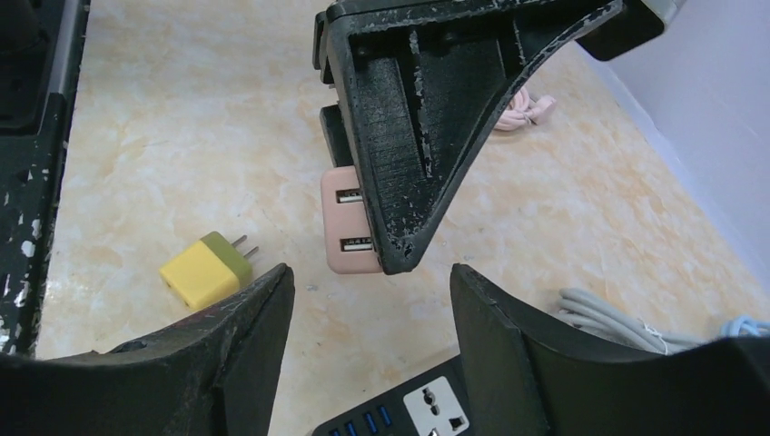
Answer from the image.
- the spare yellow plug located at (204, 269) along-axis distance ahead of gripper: 0.059 m
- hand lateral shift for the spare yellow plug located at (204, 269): 0.113 m to the left
